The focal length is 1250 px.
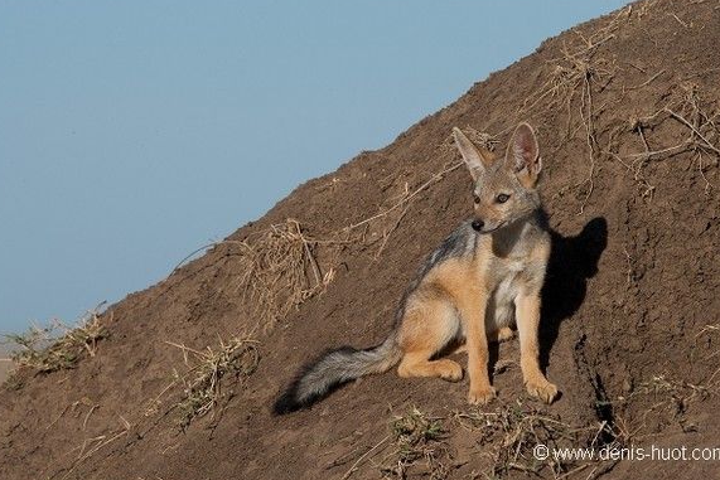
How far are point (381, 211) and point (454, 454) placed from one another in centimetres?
391

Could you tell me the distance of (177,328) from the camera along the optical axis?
12.3 m

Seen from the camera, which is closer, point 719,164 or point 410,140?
point 719,164

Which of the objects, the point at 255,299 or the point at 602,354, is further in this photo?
the point at 255,299

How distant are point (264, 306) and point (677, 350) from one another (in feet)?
13.2

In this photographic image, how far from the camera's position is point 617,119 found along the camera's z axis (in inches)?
436

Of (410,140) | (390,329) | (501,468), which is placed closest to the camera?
(501,468)

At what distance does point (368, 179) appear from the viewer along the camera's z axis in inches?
501

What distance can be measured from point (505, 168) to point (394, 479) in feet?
7.90

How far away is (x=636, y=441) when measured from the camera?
356 inches

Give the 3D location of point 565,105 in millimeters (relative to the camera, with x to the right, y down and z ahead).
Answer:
(1878, -1233, 11423)

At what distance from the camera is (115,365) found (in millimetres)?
12305

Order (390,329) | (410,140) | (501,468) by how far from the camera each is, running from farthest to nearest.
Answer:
(410,140), (390,329), (501,468)

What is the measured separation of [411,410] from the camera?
885 cm

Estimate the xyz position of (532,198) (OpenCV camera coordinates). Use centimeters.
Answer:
(127, -31, 917)

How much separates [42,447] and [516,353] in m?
4.99

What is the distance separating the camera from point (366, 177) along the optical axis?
1283 cm

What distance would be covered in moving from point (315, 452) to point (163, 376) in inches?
121

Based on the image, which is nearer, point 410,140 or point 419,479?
point 419,479

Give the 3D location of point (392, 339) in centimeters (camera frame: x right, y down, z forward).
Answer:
(26, 79, 991)

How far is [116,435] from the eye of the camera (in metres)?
11.6

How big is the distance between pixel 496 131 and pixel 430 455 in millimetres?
4181

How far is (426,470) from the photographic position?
860cm
